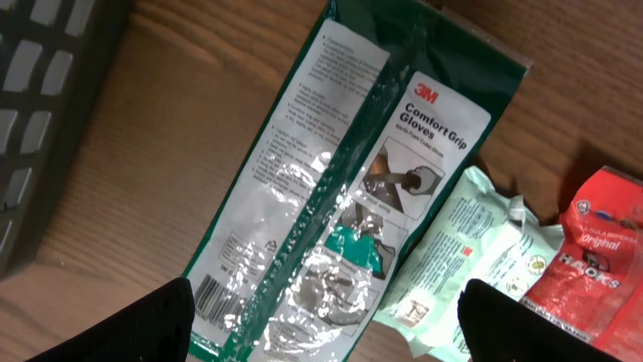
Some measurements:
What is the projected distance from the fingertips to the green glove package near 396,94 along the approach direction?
14.3 cm

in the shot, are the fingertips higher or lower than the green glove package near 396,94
Lower

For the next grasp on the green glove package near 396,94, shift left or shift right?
Right

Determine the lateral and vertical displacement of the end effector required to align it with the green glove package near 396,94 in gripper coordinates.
Right by 4.7 cm, up by 3.0 cm

